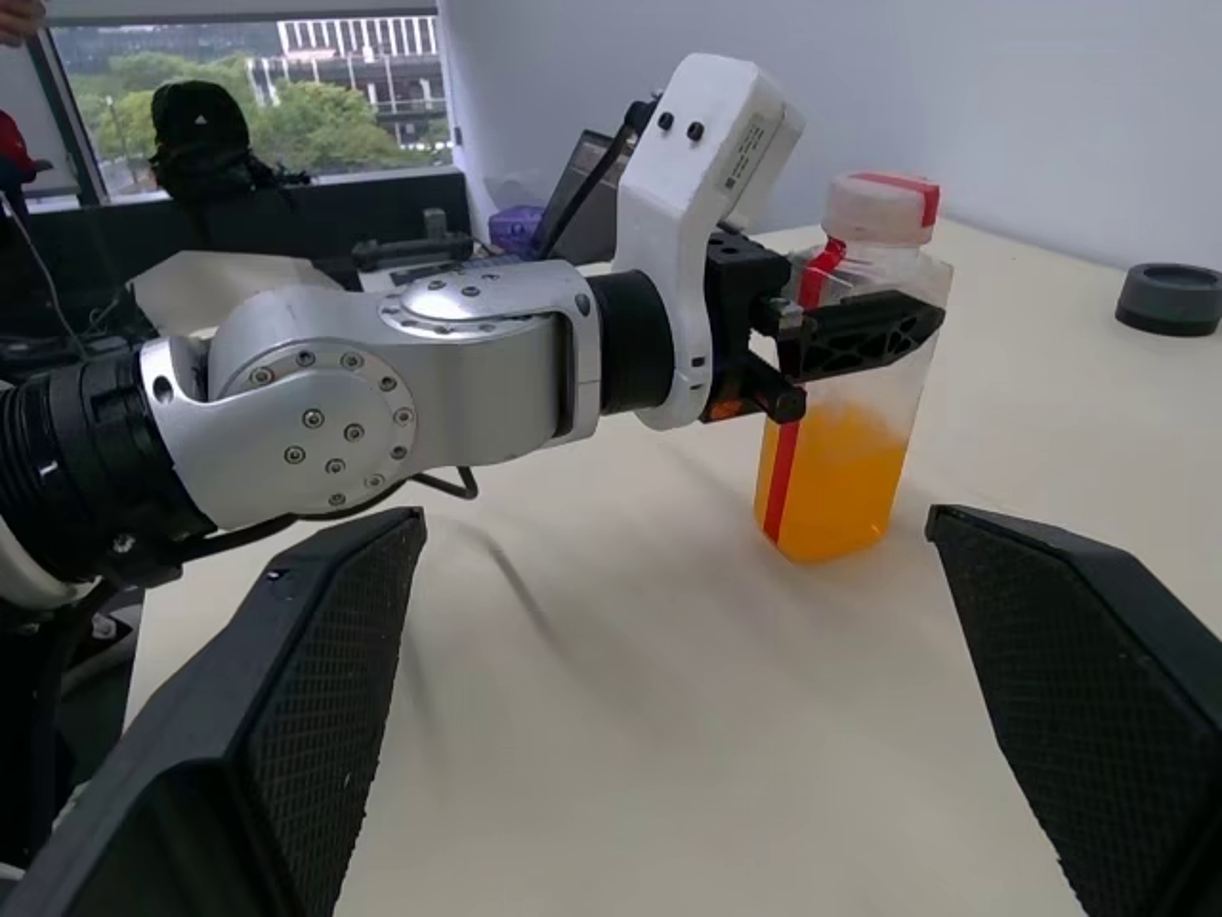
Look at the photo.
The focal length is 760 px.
* **the white cap estimated length:** 3.9 cm
* **the bottle depth value:** 32.1 cm
